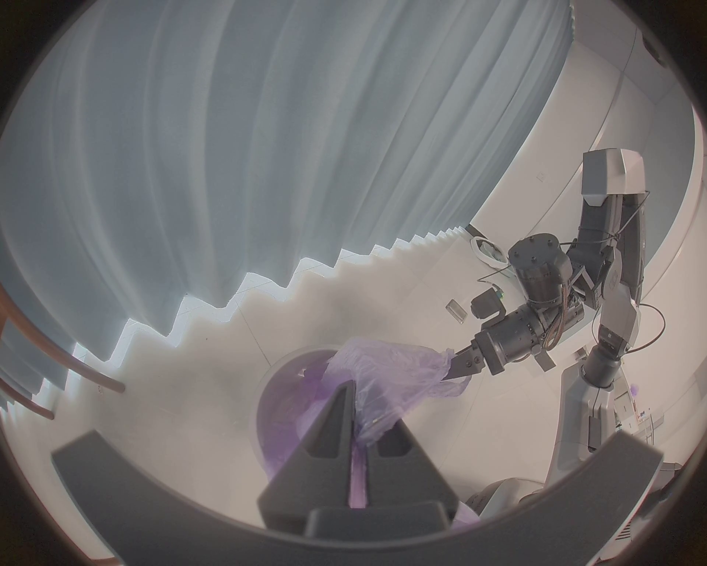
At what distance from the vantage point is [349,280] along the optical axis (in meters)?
0.77

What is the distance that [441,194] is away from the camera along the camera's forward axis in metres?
0.91

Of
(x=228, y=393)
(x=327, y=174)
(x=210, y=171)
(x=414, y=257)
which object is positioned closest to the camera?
(x=210, y=171)

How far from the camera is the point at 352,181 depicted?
1.657 feet

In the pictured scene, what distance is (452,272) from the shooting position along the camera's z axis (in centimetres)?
114.4

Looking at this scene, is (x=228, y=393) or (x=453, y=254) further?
(x=453, y=254)

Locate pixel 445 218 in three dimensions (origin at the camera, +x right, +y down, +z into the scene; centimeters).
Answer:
(66.3, -46.4, 123.4)

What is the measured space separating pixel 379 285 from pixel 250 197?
58.7 centimetres

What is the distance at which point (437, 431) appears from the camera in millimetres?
459

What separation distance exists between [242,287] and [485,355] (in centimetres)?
64.9

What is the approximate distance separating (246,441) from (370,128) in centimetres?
79.9

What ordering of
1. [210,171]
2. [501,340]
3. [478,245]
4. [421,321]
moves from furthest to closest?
1. [478,245]
2. [421,321]
3. [210,171]
4. [501,340]

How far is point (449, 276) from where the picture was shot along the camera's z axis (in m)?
1.10

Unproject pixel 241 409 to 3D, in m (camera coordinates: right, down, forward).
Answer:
(-0.259, 0.293, 0.354)

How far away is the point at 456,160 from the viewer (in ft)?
2.36

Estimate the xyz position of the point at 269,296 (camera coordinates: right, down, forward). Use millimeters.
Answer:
(-267, 43, 588)

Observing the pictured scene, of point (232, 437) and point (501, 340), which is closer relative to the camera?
point (501, 340)

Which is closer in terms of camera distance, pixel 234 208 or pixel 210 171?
pixel 210 171

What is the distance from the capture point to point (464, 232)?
6.236 feet

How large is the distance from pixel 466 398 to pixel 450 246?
1.18 m

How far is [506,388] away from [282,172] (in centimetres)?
116.9

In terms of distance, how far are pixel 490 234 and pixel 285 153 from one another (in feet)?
7.30

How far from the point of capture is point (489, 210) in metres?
1.69
